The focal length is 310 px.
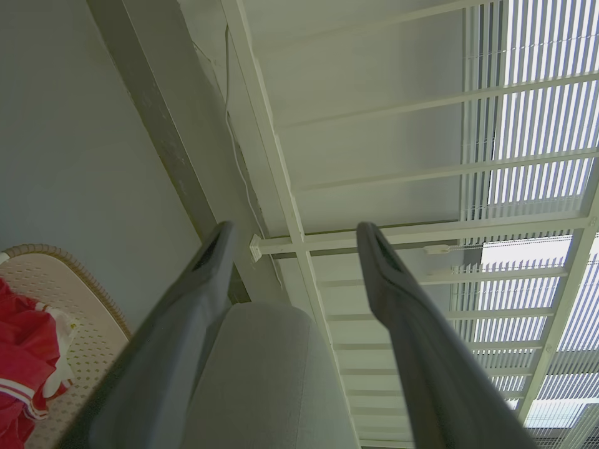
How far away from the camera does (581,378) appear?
1361 mm

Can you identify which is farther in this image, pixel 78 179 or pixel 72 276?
pixel 78 179

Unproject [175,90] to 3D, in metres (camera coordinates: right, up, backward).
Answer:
(-0.288, 0.311, -0.674)

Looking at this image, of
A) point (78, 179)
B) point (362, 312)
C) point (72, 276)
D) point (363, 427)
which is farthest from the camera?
point (363, 427)

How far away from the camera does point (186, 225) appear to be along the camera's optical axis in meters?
0.799

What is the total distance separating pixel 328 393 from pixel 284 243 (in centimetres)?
46.8

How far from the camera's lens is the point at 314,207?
3.683 ft

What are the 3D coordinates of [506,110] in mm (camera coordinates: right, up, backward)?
(545, 302, -795)

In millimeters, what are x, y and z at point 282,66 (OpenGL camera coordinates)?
(-52, 480, -895)

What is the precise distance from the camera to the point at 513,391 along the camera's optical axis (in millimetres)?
1356

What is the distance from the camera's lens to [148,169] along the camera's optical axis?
671mm

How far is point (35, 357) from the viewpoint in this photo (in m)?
0.343

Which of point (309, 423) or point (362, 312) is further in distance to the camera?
point (362, 312)

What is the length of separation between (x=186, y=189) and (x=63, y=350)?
44.3cm

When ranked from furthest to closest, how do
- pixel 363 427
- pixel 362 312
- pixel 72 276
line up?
1. pixel 363 427
2. pixel 362 312
3. pixel 72 276

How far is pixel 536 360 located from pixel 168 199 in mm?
1473

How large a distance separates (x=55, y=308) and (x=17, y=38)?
410 millimetres

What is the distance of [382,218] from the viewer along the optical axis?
1.085 meters

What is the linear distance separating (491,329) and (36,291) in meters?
1.397

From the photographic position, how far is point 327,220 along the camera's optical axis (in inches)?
45.15

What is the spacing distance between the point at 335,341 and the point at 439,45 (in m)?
1.124

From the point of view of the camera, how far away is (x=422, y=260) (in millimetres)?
1101

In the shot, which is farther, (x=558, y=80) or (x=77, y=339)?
(x=558, y=80)
